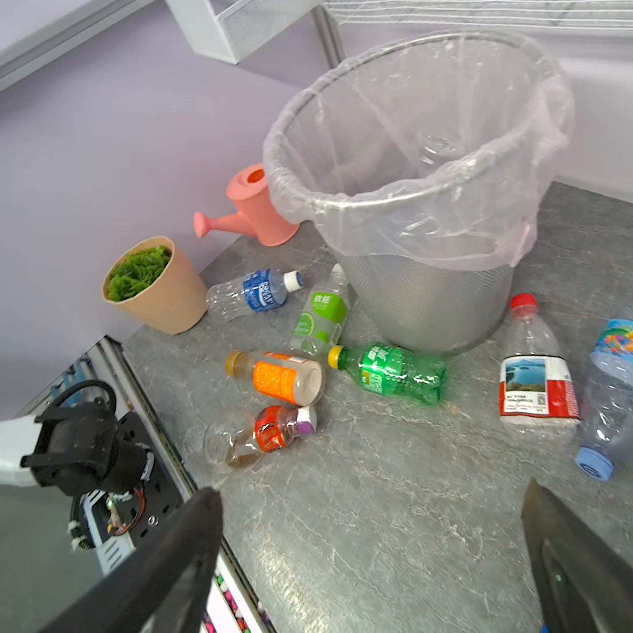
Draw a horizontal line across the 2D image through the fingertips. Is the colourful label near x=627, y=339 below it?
No.
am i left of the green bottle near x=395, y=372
yes
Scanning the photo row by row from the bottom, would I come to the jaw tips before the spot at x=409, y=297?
Yes.
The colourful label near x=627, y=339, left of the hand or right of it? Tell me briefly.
Right, judging by the image.
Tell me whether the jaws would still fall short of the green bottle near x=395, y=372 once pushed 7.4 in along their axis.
yes
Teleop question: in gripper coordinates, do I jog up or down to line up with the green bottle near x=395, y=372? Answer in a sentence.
It's down.
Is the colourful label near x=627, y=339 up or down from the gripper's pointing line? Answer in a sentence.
The gripper should go down.
